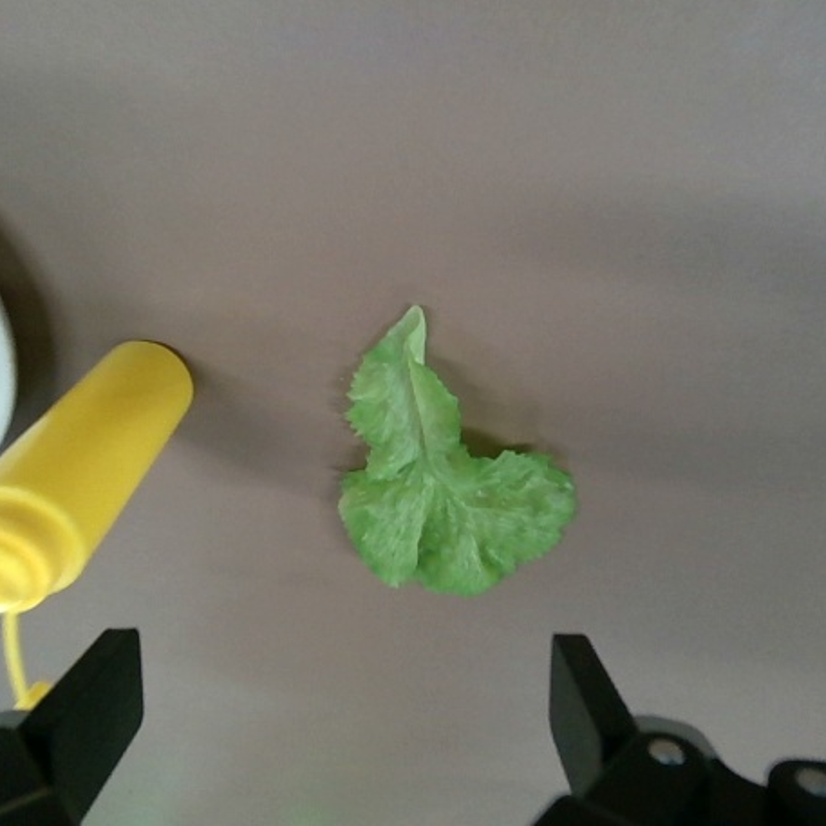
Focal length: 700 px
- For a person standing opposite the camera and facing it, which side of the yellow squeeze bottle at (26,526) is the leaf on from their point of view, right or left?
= left
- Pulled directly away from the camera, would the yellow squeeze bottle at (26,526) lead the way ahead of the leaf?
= no
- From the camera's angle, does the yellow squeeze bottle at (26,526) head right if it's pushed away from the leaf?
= no
